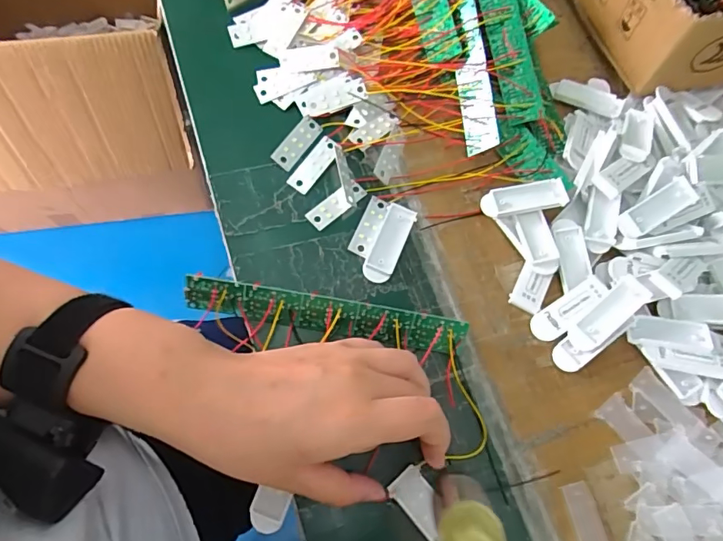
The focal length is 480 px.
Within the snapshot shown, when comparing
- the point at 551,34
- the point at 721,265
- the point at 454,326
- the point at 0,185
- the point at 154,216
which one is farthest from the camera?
the point at 154,216

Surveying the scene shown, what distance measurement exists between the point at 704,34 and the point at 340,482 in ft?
1.24

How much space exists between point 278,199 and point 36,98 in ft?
1.90

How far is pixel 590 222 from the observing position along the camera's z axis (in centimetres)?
33.8

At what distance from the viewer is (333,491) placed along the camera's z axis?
255 millimetres

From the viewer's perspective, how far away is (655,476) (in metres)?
0.29

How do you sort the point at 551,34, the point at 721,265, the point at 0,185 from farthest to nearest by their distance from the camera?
the point at 0,185 > the point at 551,34 > the point at 721,265

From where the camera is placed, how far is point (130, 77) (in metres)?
0.70

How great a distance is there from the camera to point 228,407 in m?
0.23

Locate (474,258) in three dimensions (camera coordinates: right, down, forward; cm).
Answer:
(8.0, -0.8, 33.9)

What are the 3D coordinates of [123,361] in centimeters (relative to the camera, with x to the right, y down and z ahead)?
(-11.4, 4.4, 23.3)

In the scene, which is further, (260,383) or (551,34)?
(551,34)

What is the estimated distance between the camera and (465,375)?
31.3cm

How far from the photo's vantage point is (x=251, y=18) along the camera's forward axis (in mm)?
394

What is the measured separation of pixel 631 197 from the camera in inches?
13.77

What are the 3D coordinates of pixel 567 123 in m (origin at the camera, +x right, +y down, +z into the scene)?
(0.156, -0.112, 0.368)

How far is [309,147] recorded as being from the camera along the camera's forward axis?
0.36 m

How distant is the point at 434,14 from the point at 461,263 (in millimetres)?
191

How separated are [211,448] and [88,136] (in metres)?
0.72

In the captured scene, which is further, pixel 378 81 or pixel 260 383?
pixel 378 81

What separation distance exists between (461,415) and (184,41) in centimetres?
34.8

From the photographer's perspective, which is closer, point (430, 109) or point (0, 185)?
point (430, 109)

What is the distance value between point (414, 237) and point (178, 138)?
634 mm
